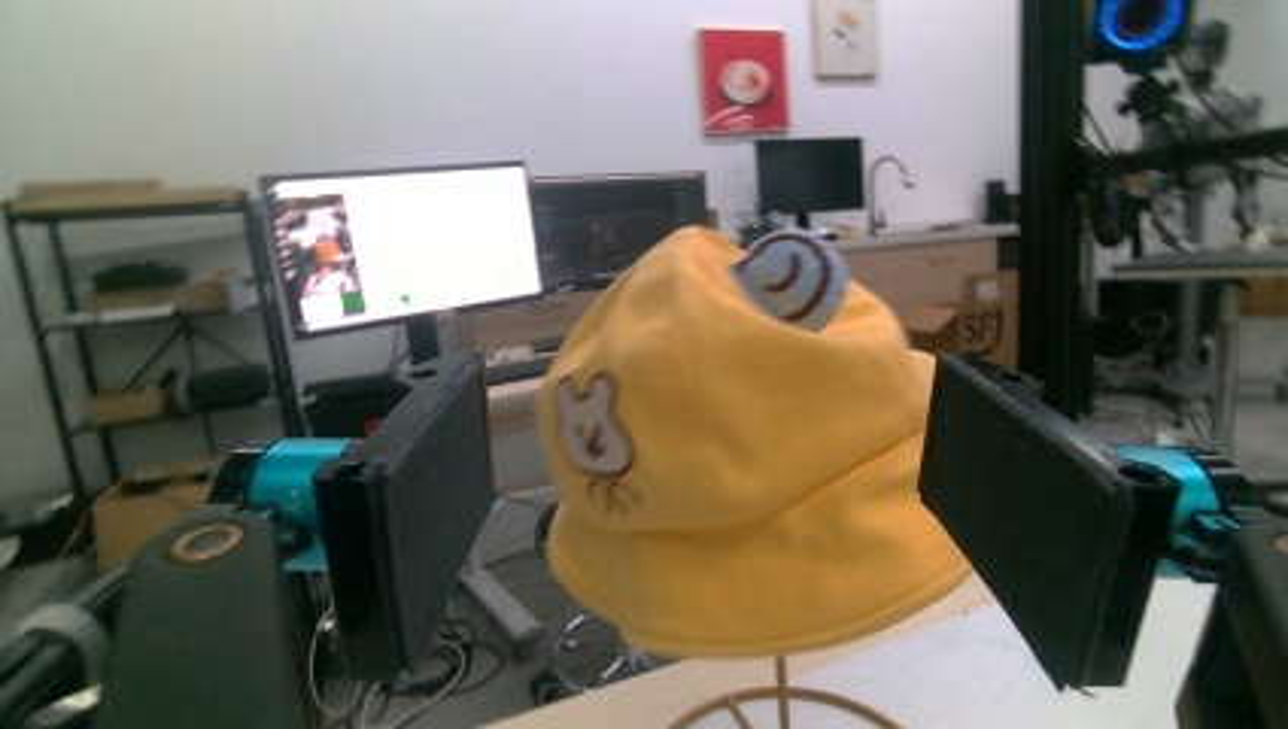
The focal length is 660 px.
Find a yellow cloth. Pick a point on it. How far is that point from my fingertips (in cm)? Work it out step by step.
Where the fingertips would meet: at (700, 407), depth ≈ 11.4 cm
Yellow cloth: at (748, 539), depth ≈ 22.4 cm
Forward = object depth - fingertip depth = 22.4 - 11.4 = 11.0 cm
Right of the fingertips ≈ 2.6 cm
Down from the fingertips ≈ 5.2 cm
Straight-line distance = sqrt(forward^2 + right^2 + down^2) = sqrt(11.0^2 + 2.6^2 + 5.2^2) = 12.4 cm
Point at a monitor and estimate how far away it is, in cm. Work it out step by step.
Location: (806, 168)
Edges: (807, 141), (811, 211)
Span in pixels = sqrt((811 - 807)^2 + (211 - 141)^2) = 70 px
Physical span ≈ 34.7 cm
Depth = focal length * physical span / span in pixels = 660 * 34.7 / 70 = 327.2 cm
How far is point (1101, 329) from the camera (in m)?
3.38
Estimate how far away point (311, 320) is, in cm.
148.7
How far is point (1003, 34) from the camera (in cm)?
373.3
